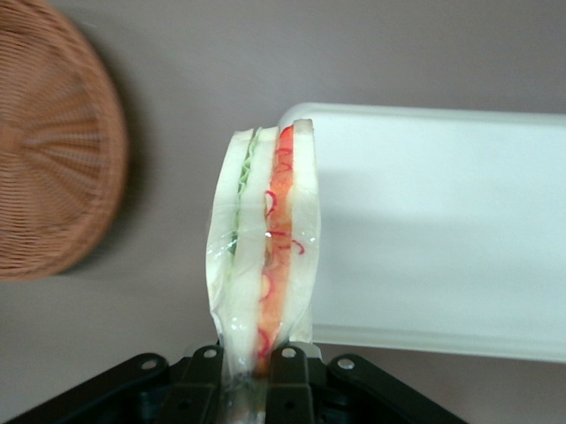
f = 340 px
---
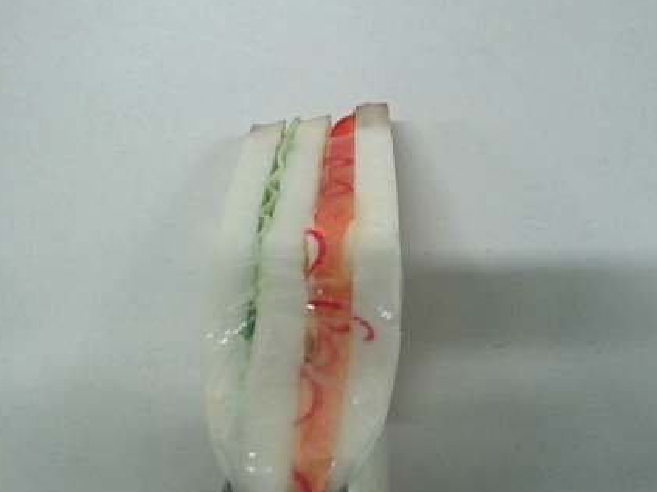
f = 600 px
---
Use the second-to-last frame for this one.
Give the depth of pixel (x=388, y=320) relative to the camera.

39.9 centimeters

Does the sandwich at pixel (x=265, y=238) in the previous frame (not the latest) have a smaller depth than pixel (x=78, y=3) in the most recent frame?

yes

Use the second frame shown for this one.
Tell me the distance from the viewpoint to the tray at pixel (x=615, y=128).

21.3 centimeters

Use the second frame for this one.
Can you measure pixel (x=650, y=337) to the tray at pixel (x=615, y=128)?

8.0 centimeters

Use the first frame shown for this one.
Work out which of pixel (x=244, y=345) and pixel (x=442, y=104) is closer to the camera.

pixel (x=244, y=345)

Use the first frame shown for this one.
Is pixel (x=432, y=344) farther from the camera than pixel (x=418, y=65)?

yes

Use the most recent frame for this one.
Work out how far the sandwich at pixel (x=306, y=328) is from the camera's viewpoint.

13.6 centimeters

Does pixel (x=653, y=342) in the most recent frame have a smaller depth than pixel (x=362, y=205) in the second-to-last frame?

yes

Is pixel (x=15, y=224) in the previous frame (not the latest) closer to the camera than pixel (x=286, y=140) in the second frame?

no

